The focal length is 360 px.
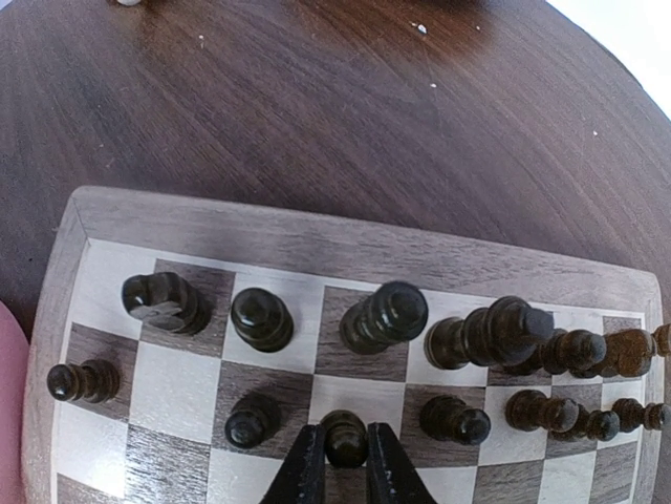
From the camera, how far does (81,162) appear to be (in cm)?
14.9

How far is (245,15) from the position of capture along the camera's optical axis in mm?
191

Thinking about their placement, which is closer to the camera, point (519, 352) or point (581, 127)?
point (519, 352)

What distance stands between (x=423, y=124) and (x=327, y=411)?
5.64 inches

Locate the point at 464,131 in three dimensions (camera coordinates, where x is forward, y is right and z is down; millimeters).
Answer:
(176, 67, -63)

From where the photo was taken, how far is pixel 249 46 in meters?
0.181

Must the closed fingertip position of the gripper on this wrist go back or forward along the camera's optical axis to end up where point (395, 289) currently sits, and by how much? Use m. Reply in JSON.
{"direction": "back", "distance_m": 0.018}

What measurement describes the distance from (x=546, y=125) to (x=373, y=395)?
0.619 feet

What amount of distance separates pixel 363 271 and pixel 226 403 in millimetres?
64

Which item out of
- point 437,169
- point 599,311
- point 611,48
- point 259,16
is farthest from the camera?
point 611,48

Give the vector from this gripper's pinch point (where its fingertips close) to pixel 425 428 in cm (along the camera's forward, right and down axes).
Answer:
(1.4, 2.6, 0.5)

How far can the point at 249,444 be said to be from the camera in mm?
79

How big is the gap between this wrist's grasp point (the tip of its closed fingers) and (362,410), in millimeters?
17

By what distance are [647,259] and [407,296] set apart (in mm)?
205

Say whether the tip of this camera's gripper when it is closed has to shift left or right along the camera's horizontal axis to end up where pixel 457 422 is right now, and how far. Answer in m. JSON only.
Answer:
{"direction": "right", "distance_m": 0.031}

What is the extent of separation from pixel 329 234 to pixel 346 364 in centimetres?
4.5

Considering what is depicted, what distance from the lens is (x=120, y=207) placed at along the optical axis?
120 mm

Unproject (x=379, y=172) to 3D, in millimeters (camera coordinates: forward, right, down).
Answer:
(163, 18, -36)

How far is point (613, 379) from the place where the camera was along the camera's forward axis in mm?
118

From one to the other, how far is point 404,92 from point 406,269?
10.9cm

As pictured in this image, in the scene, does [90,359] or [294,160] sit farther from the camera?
[294,160]

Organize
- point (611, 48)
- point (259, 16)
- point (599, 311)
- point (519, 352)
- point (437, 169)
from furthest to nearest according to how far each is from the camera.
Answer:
point (611, 48) > point (259, 16) > point (437, 169) > point (599, 311) > point (519, 352)

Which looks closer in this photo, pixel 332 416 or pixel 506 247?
pixel 332 416

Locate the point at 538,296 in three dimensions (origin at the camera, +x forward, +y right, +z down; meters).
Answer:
(0.126, 0.079, 0.019)

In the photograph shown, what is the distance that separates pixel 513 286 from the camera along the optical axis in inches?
4.99

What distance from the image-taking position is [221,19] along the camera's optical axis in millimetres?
188

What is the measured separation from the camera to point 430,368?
0.374 feet
